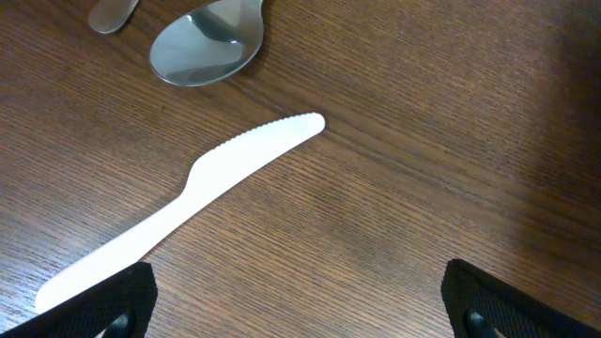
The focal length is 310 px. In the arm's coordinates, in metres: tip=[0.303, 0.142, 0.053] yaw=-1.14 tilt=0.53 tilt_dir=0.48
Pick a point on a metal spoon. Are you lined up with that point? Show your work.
Metal spoon: pixel (205, 46)
Where the gripper would land: (302, 243)
Gap right in the picture ≈ -0.052 m
Gap up in the picture ≈ 0.102 m
Picture right, in the arm's axes = (cos(yaw), sin(yaw)) = (cos(-1.14), sin(-1.14)) = (0.418, -0.909)
Picture up, in the arm's axes = (-sin(yaw), cos(yaw)) = (0.909, 0.418)
Move = gap right * picture right + gap up * picture up = -0.052 * (0.418, -0.909) + 0.102 * (0.909, 0.418) = (0.071, 0.090) m
Target = tip + move = (0.303, 0.142) + (0.071, 0.090) = (0.374, 0.232) m
Distance to move = sqrt(0.071^2 + 0.090^2) = 0.115 m
Lined up (within 0.02 m)? 0.115 >= 0.02, so no
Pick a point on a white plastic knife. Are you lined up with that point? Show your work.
White plastic knife: pixel (238, 158)
Where the gripper would land: (302, 243)
Gap right in the picture ≈ -0.034 m
Gap up in the picture ≈ 0.044 m
Picture right, in the arm's axes = (cos(yaw), sin(yaw)) = (cos(-1.14), sin(-1.14)) = (0.418, -0.909)
Picture up, in the arm's axes = (-sin(yaw), cos(yaw)) = (0.909, 0.418)
Move = gap right * picture right + gap up * picture up = -0.034 * (0.418, -0.909) + 0.044 * (0.909, 0.418) = (0.026, 0.049) m
Target = tip + move = (0.303, 0.142) + (0.026, 0.049) = (0.329, 0.191) m
Distance to move = sqrt(0.026^2 + 0.049^2) = 0.055 m
Lined up (within 0.02 m)? 0.055 >= 0.02, so no
